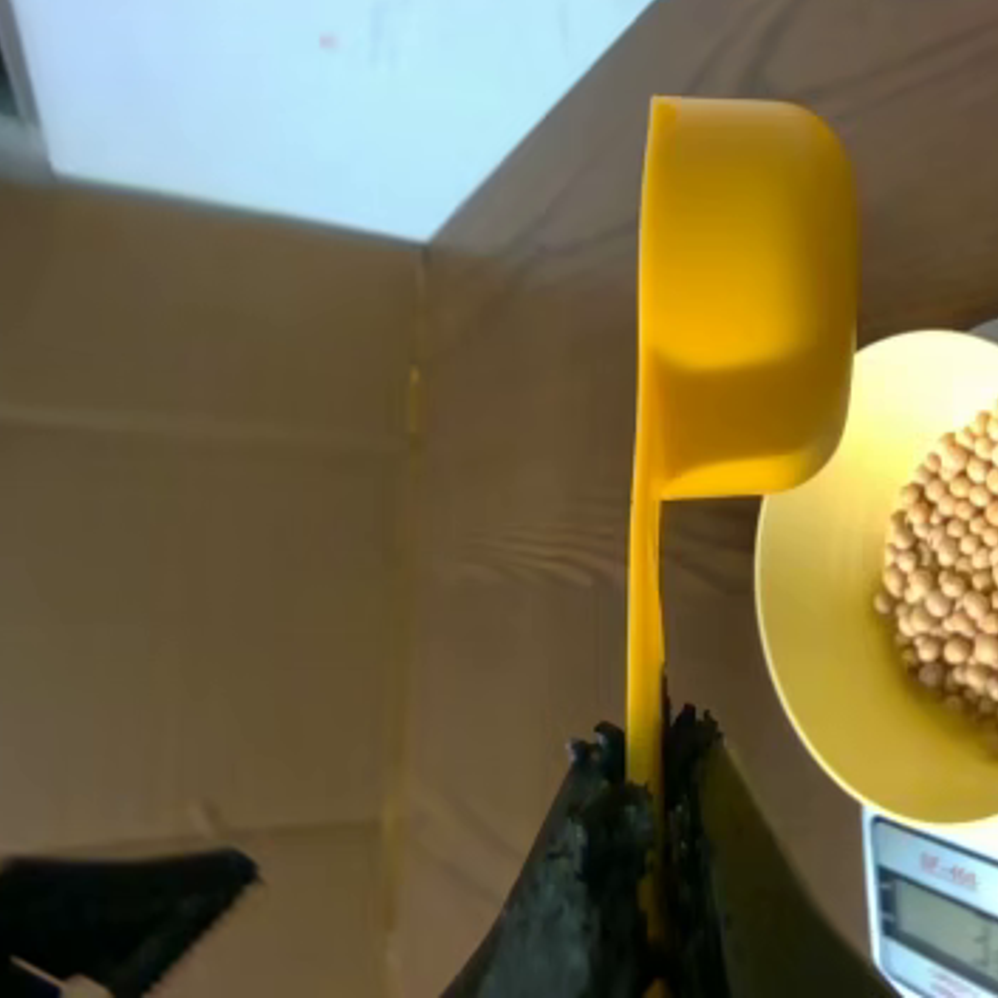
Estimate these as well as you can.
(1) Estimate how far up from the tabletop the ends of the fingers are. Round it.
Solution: 8 in.
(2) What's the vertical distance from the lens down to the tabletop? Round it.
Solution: 10 in.
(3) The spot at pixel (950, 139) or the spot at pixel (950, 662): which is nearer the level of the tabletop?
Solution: The spot at pixel (950, 139).
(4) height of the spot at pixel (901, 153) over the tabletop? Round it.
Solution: 0 in.
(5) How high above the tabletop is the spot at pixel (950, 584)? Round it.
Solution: 2 in.
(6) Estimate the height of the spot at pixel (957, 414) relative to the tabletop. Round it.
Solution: 2 in.
